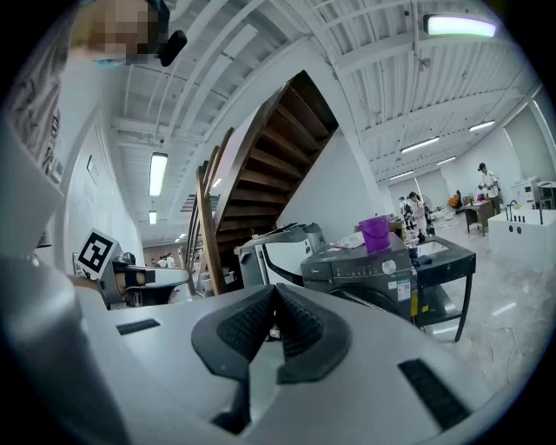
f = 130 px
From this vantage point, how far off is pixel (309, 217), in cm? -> The camera is 213.6 cm from pixel (309, 217).
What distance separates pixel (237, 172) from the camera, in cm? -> 133.6 cm or so.
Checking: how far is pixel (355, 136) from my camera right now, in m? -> I'd estimate 1.789 m.
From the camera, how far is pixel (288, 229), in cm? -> The camera is 126.0 cm from pixel (288, 229).
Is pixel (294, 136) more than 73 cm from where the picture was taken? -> yes
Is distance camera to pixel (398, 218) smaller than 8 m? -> yes
